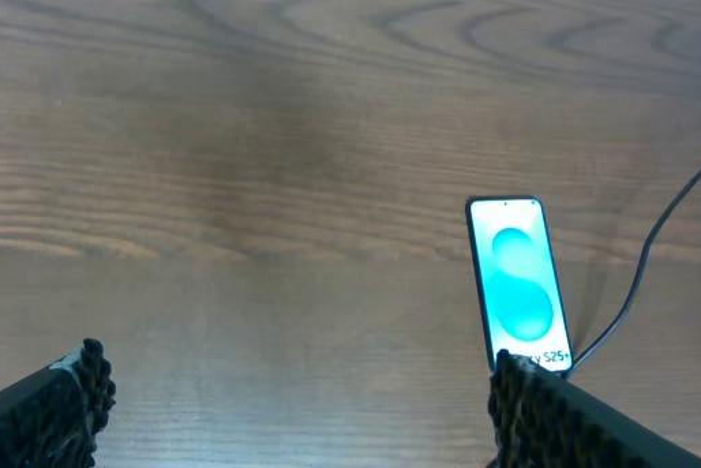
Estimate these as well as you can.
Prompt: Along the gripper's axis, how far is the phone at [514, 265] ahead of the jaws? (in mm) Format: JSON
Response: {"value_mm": 272}

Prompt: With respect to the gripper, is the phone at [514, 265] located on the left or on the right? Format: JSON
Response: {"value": "right"}

